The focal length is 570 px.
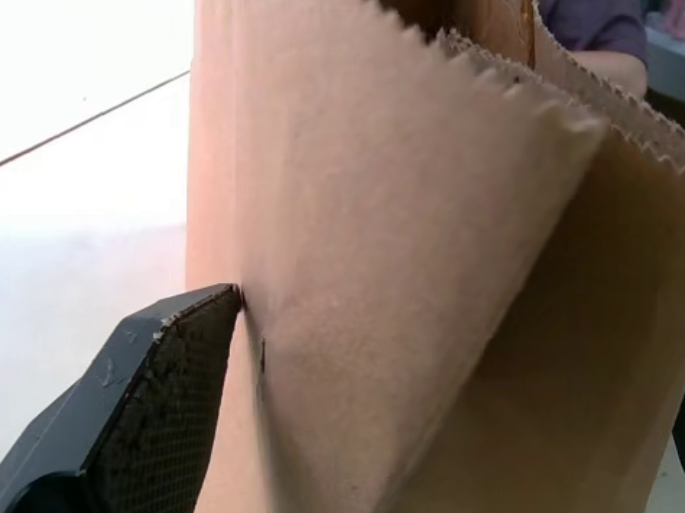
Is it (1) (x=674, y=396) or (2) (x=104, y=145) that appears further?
(2) (x=104, y=145)

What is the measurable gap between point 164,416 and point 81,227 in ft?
0.684

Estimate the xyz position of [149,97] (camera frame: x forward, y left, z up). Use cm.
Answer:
(36.7, 12.1, 10.0)

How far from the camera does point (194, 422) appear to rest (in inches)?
3.15

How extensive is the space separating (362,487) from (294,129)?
4.3cm

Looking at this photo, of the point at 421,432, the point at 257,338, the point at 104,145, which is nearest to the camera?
the point at 421,432

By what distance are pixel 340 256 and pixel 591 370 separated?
0.102ft

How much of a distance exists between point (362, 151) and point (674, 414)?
5.0cm

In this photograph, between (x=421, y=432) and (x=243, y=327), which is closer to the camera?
(x=421, y=432)

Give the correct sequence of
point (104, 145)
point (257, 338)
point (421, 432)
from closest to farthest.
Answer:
point (421, 432) < point (257, 338) < point (104, 145)

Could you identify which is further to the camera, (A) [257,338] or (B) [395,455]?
(A) [257,338]

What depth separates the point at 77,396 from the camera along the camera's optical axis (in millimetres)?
64

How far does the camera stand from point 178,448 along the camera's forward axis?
0.243ft

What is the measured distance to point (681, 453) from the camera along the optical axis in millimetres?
79

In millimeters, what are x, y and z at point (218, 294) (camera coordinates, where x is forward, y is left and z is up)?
(93, 20, -6)

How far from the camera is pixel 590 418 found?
0.213 ft

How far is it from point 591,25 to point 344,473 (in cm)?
93.7

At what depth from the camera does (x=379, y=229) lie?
61 mm

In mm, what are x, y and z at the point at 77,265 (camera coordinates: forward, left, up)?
(235, 106, -4)

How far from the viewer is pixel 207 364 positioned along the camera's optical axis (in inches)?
3.36

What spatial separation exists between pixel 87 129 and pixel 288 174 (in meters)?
0.285

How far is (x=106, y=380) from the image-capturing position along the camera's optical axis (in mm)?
65

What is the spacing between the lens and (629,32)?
2.748 feet
